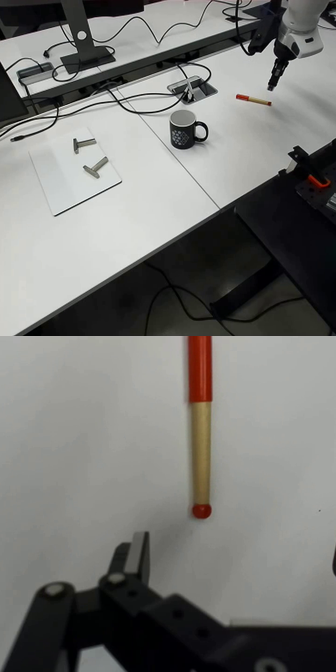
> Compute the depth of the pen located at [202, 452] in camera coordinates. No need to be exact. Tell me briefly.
Maybe 24 cm.
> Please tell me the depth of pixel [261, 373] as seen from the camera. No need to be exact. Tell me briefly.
Close to 25 cm.
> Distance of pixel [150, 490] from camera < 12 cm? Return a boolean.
False
